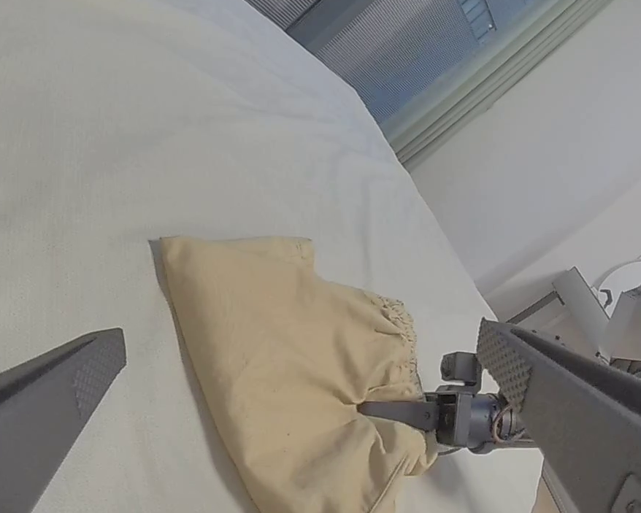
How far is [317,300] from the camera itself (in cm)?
34.7

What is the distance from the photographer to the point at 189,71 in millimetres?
435

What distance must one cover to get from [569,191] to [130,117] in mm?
2351

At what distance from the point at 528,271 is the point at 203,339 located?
8.168 feet

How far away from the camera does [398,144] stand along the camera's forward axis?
75.91 inches

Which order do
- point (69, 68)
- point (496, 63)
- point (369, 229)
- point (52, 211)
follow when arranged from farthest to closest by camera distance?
point (496, 63)
point (369, 229)
point (69, 68)
point (52, 211)

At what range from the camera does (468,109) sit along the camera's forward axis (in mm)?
1905

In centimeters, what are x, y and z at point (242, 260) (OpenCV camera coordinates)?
(-6.0, 0.5, 29.7)

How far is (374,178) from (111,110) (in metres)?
0.688

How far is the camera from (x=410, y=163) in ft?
7.113

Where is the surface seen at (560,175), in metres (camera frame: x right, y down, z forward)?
(1.397, -0.394, 1.977)

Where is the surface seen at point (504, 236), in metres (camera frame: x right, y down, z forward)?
(1.093, -0.075, 2.174)

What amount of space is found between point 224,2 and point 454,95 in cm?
136.0

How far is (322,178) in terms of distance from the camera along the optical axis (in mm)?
617

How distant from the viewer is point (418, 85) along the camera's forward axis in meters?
1.831

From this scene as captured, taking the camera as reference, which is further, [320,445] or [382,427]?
[382,427]

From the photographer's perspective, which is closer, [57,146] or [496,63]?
[57,146]

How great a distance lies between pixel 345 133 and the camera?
3.118 feet

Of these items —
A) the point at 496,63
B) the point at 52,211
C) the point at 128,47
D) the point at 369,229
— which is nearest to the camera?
the point at 52,211

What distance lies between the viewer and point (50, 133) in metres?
0.227

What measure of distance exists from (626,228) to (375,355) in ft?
8.247

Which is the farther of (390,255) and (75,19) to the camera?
(390,255)

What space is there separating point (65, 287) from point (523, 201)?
2.330 metres
